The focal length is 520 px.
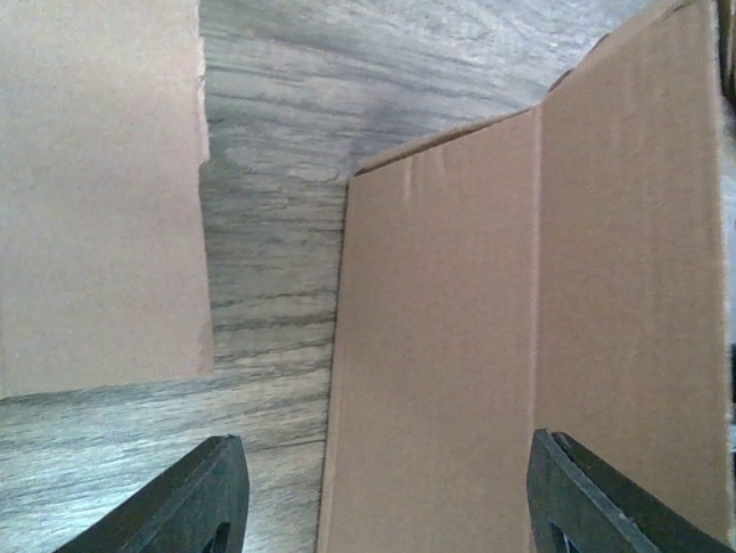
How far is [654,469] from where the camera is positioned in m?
0.099

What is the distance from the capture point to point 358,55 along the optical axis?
230 mm

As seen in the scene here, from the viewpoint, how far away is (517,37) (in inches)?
11.63

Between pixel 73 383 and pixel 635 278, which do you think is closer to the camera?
pixel 635 278

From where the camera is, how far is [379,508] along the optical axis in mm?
167

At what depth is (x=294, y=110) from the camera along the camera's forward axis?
0.209 meters

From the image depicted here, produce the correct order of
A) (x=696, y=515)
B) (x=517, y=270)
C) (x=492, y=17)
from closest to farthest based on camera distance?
(x=696, y=515) < (x=517, y=270) < (x=492, y=17)

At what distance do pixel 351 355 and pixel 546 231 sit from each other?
91 millimetres

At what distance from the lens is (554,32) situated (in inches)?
12.46

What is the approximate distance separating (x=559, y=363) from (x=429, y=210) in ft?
0.225

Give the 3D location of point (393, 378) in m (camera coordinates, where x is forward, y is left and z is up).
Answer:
(0.171, -0.009, -0.033)

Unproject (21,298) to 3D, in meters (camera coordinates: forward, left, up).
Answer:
(0.145, 0.095, -0.006)

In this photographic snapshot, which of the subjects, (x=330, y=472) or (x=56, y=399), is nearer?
(x=56, y=399)

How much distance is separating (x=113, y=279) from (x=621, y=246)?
0.130m

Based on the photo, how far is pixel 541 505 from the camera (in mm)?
93

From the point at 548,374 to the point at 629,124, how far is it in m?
0.061

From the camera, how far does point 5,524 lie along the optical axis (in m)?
0.144

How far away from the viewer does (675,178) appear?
105 mm

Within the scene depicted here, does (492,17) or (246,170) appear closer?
(246,170)

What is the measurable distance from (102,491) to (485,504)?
0.113 meters

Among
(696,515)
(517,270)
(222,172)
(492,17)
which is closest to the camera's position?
(696,515)

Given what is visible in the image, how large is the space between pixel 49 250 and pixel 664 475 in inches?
6.29

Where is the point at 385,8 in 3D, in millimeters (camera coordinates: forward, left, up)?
(243, -8, 126)
